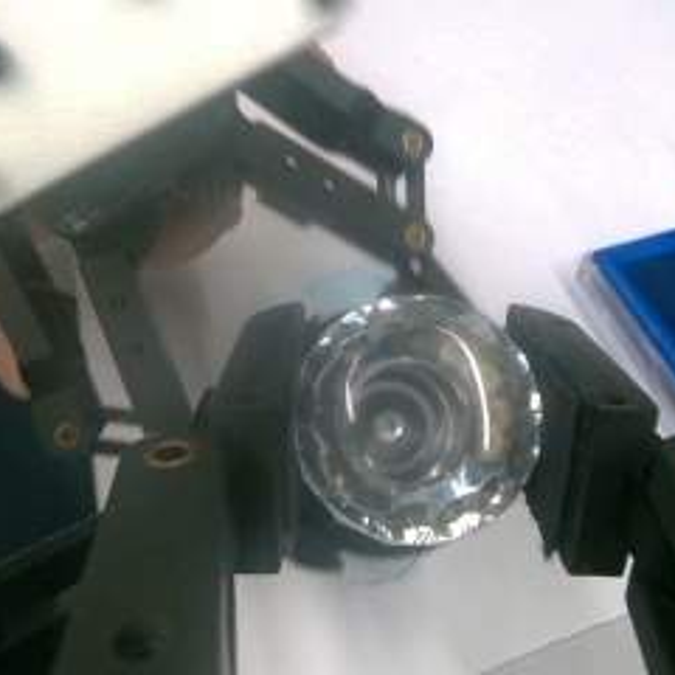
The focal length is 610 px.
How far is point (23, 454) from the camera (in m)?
0.26
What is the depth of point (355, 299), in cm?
24.9
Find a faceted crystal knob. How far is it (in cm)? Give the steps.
Position in the image: (417, 409)
Opposite edges: (417, 296), (417, 544)
Size in pixels = 544 - 296 = 248 px
True size ≈ 3.4 cm
Depth = focal length × true size / size in pixels = 610 × 3.4 / 248 = 8.4 cm
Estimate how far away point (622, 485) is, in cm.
7.7
